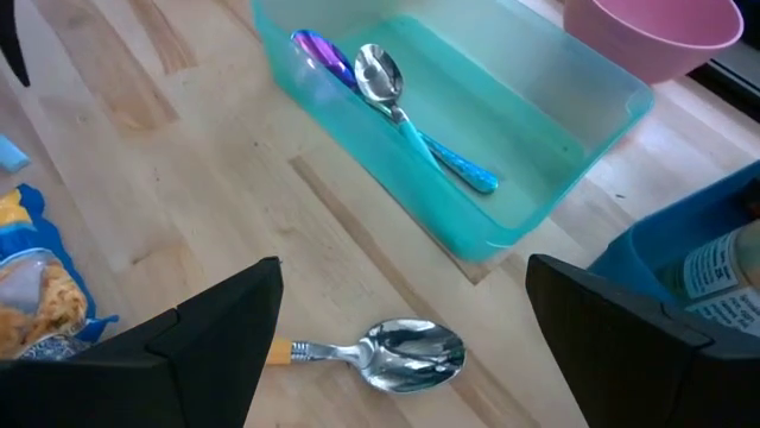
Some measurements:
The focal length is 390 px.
From the camera's view, the hand is located, with respect to the green bin seen at [476, 238], on the left.
In this shot, the vertical image direction of the green bin seen at [476, 238] with respect to the orange-handled spoon seen at [398, 348] is up.
